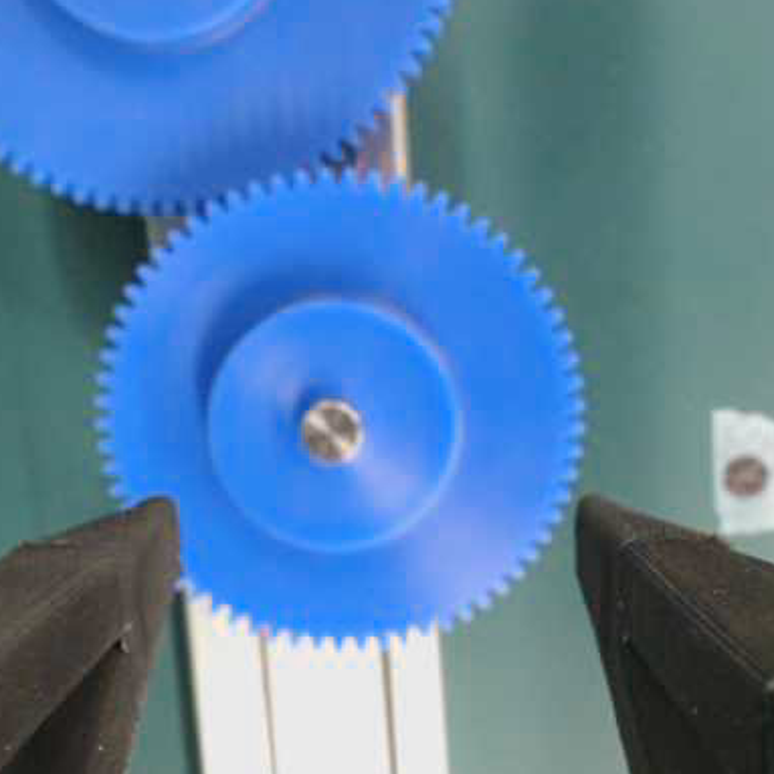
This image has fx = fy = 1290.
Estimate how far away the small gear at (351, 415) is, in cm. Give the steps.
True size ≈ 10.0 cm
Endpoints: (186, 227), (503, 589)
Apparent size = sqrt((503 - 186)^2 + (589 - 227)^2) = 481 px
Depth = focal length * true size / apparent size = 1290 * 10.0 / 481 = 26.8 cm
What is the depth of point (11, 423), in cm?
34.0
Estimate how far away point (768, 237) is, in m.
0.32
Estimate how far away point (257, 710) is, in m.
0.34
